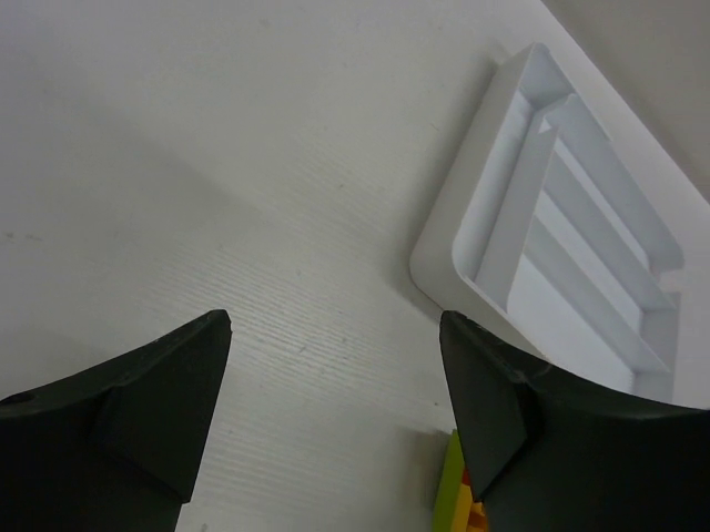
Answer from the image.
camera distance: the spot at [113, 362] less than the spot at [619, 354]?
Yes

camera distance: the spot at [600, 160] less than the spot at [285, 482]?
No

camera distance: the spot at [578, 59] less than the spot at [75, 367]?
No

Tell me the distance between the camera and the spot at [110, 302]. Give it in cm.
20.0 cm

